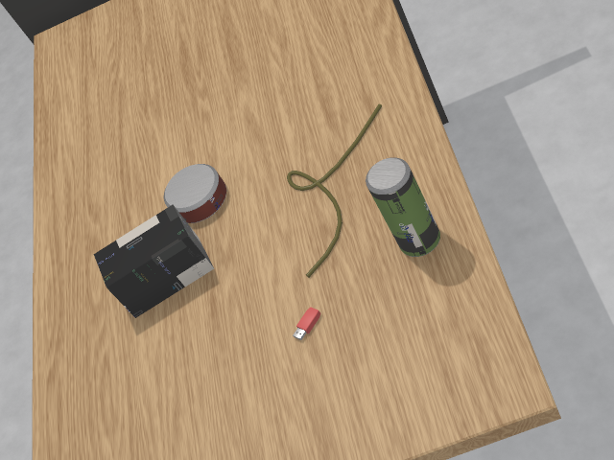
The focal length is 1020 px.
1. the depth at the can at (403, 206)? Tell me briefly.
Estimated at 1.16 m.
2. Is point (467, 137) in front of point (388, 263), as seen from the camera? (Y/N)
N
3. I want the depth gap: how far behind point (420, 229) is point (495, 8)? Tell me briefly.
It's 1.18 m deeper.
4. I want to know how far the box at (153, 262) is from the can at (403, 206). Tell me briefly.
The distance is about 0.34 m.
5. How far does point (172, 293) lie from the point of view of this shot? Tell me briefly.
Somewhere near 1.35 m.
6. So how far is point (420, 229) from point (342, 159)? Tell me briefly.
That's roughly 0.22 m.
7. Can you tell how far the box at (153, 262) is from the camera? Tell me briefly.
Roughly 1.31 m.
8. Is the separation between point (342, 159) and the camera under 2 m? (Y/N)
Y
